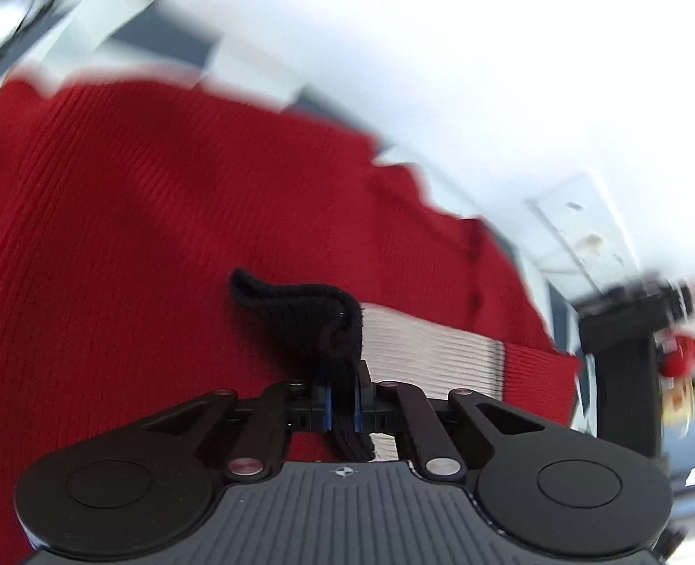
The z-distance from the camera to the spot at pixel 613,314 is 45.7 centimeters.
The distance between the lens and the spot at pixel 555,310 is 47.9 centimeters.
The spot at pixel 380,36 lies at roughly 22.3 centimeters from the camera.
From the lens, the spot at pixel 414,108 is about 28.4 centimeters away.
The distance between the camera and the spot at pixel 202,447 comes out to 6.5 centimeters.
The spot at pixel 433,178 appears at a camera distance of 34.5 centimeters.
